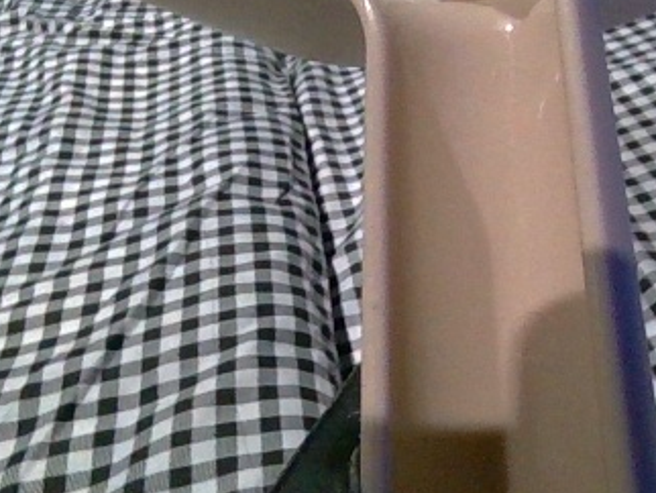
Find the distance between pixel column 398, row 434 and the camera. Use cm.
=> approximately 8.1 centimeters
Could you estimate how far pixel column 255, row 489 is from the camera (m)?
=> approximately 0.376 meters
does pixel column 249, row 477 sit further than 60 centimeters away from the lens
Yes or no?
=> no
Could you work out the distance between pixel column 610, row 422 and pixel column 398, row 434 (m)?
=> approximately 0.021 meters
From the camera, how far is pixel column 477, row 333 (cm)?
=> approximately 9.3 centimeters
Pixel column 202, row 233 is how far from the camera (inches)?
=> approximately 21.4 inches
